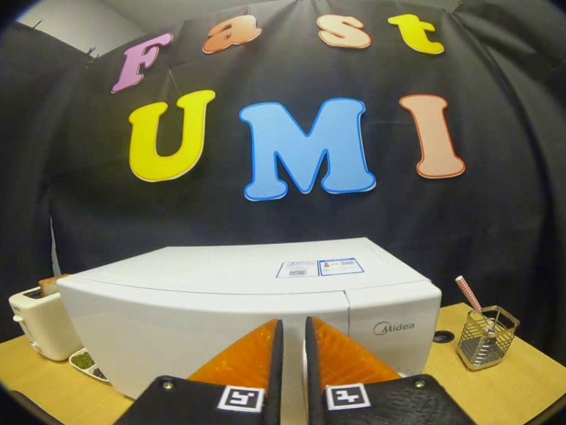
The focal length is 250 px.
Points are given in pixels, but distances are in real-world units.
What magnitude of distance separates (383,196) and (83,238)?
40.66 inches

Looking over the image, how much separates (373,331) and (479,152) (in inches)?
27.25

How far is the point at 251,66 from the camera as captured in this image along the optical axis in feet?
2.180

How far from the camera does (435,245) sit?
582 millimetres

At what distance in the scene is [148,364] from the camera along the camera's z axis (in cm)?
17.4

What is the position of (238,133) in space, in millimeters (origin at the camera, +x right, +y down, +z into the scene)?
(-124, -250, 663)

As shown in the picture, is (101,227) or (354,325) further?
(101,227)

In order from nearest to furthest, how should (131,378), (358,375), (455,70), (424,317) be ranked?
1. (358,375)
2. (424,317)
3. (131,378)
4. (455,70)

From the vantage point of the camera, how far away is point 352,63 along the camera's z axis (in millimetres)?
625

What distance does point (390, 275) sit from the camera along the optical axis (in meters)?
0.209

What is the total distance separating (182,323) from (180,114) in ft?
2.391

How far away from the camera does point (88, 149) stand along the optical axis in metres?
0.740

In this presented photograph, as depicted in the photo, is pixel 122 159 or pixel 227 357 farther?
pixel 122 159

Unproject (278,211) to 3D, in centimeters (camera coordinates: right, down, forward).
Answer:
(-1.1, -0.2, 64.6)

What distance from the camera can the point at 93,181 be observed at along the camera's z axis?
0.732 m

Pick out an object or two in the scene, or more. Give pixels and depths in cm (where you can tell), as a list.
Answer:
- white microwave (227,303): 17.4 cm
- wooden table (513,395)
- white toaster (40,322)
- wire-mesh holder (487,336)

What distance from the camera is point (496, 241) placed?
0.515m

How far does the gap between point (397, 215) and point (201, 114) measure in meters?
0.646
